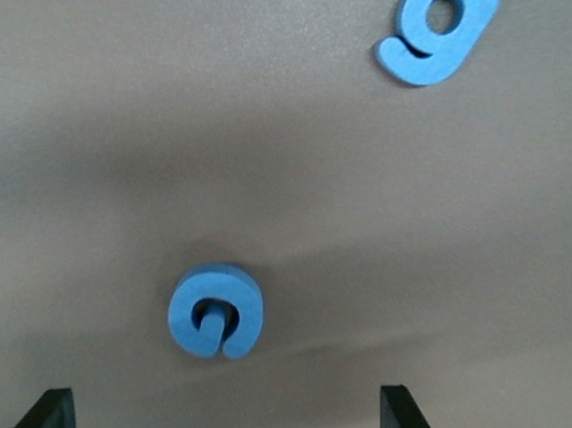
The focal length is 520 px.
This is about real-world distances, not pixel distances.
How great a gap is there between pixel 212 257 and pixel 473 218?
87 mm

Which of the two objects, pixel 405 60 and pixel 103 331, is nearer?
pixel 405 60

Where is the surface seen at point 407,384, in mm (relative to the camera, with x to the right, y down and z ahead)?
(44, 62, 189)

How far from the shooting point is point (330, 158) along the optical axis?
16.5 cm

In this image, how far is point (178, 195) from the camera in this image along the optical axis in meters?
0.168

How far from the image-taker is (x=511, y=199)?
0.559 feet

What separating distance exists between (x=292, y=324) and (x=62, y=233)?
8.4cm

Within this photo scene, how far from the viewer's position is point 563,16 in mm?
155

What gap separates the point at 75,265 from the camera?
17.4 cm

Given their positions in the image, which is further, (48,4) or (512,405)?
(512,405)

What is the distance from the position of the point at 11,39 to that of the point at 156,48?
4.4 cm

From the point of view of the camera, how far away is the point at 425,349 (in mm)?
185

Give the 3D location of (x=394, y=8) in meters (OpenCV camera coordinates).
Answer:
(0.032, -0.061, 0.153)

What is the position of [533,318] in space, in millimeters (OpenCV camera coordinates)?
(86, 36, 183)

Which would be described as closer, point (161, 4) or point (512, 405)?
point (161, 4)

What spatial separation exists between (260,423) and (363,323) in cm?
5.5

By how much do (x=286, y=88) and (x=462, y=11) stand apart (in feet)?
0.180

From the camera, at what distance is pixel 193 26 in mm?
153

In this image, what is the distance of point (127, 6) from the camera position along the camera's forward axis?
15.1cm

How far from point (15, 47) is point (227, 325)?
0.112m

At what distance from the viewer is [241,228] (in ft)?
0.562
